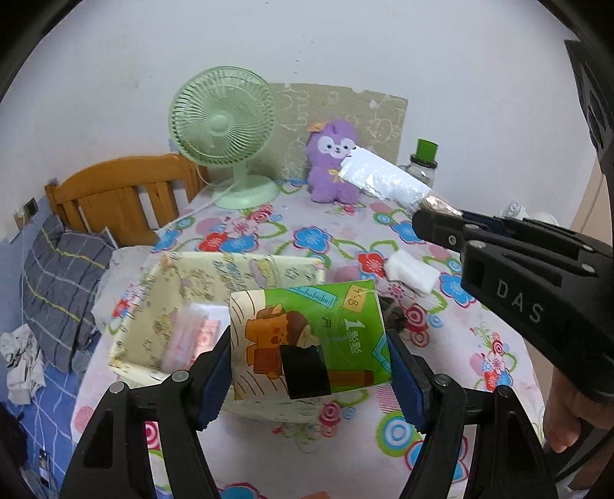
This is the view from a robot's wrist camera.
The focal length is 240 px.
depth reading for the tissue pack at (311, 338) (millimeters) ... 99
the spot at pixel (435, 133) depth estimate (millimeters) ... 532
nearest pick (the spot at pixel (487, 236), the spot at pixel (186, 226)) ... spot at pixel (487, 236)
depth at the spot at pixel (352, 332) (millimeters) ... 101
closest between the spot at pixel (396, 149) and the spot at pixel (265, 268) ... spot at pixel (265, 268)
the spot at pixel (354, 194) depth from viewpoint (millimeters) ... 543
